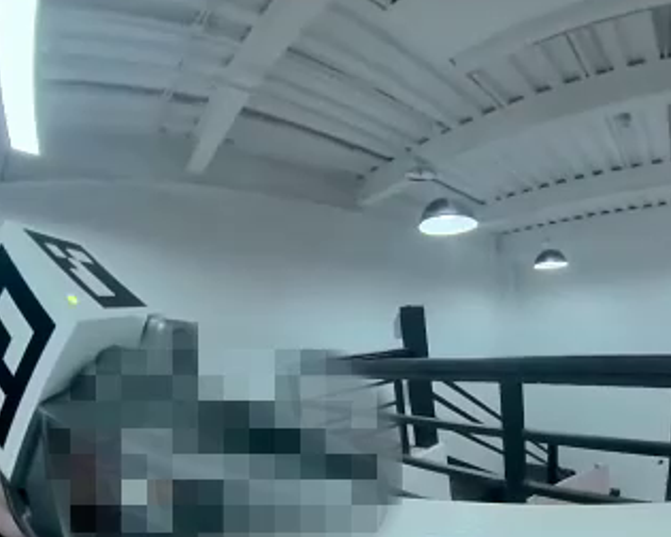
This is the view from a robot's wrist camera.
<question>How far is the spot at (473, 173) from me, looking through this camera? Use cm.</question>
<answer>about 395.9 centimetres</answer>
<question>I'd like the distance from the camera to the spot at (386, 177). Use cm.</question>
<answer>about 388.2 centimetres</answer>
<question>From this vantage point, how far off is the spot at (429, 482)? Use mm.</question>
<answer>about 2284 millimetres</answer>
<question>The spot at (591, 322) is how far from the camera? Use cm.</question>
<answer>about 460.8 centimetres</answer>
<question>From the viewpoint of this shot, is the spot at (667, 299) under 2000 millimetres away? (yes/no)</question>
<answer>no</answer>
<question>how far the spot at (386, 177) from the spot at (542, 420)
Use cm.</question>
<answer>about 534.4 centimetres</answer>
